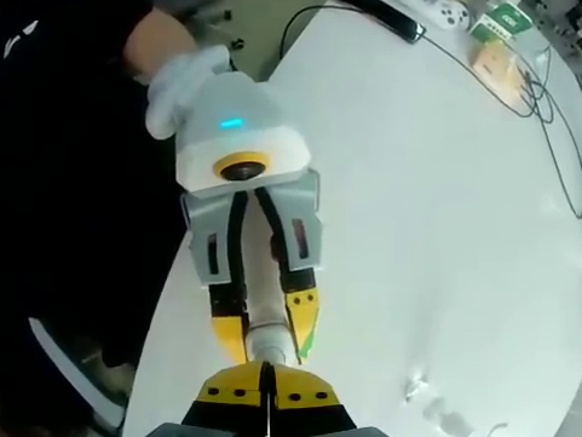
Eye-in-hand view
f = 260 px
Compute the depth of the spot at (307, 65) in camera coordinates. Reply in plain English.
The picture puts the spot at (307, 65) at a depth of 26.5 cm.
From where this photo was taken, how far away is the spot at (476, 340)? Reply in plain English.
The scene depth at the spot at (476, 340) is 24.1 cm.
The spot at (232, 149) — depth? Reply in plain English.
Looking through the camera, the spot at (232, 149) is about 10.4 cm away.
How far away does the spot at (389, 253) sit from the point where this was shot? Reply in plain English.
Looking through the camera, the spot at (389, 253) is about 24.3 cm away.
Which of the spot at (231, 187) and the spot at (274, 33) is the camera farther from? Reply in plain English.
For the spot at (231, 187) versus the spot at (274, 33), the deeper object is the spot at (274, 33).
